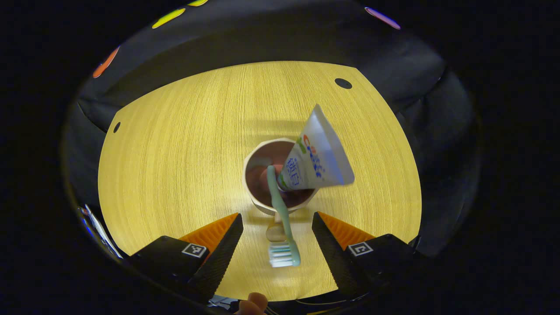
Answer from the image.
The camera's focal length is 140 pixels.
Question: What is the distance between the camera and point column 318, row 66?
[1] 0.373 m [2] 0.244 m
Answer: 1

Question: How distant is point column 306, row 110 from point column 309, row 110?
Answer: 0.010 m

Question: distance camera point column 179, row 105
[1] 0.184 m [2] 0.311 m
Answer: 2

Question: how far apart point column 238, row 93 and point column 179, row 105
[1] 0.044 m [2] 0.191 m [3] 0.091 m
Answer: 2

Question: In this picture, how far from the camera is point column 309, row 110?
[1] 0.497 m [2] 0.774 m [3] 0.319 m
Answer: 3

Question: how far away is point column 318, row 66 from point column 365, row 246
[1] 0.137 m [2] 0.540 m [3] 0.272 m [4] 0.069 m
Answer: 2

